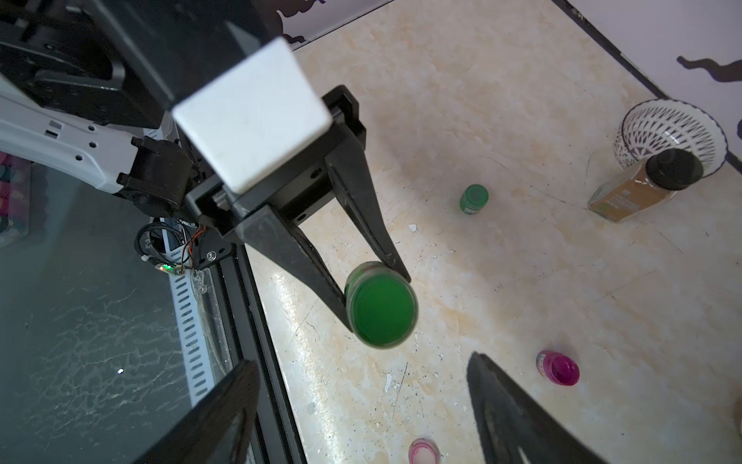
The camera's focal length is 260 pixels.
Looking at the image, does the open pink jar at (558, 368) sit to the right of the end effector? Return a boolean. True
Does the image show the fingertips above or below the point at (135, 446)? Above
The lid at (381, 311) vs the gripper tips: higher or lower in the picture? Higher
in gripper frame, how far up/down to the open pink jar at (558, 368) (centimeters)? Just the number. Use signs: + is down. 19.6
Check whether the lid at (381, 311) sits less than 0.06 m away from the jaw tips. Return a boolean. True
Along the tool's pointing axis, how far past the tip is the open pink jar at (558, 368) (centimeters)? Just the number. 14.6
